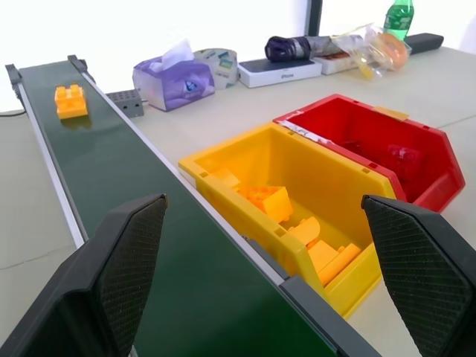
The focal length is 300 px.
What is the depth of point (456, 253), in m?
0.064
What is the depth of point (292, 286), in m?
0.161
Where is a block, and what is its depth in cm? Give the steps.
Position in the image: (70, 100)
Opposite edges: (56, 103), (85, 98)
Apparent span = √((85 - 56)² + (103 - 98)²) = 29 px
Real span ≈ 3.2 cm
Depth = focal length × real span / apparent span = 300 × 3.2 / 29 = 33.1 cm
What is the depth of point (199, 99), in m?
0.552
